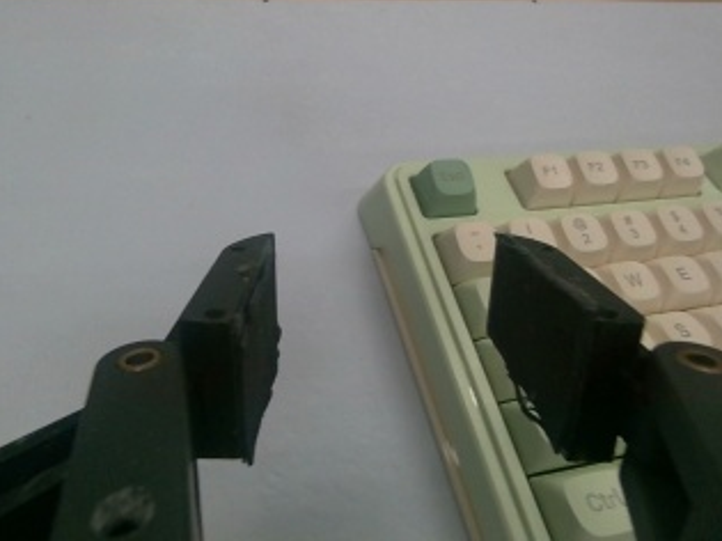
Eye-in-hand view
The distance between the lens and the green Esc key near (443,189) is 16.4 cm.
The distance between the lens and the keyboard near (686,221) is 16.9 cm.
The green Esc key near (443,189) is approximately 2.0 cm in width.
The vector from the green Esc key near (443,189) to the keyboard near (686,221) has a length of 8.5 cm.
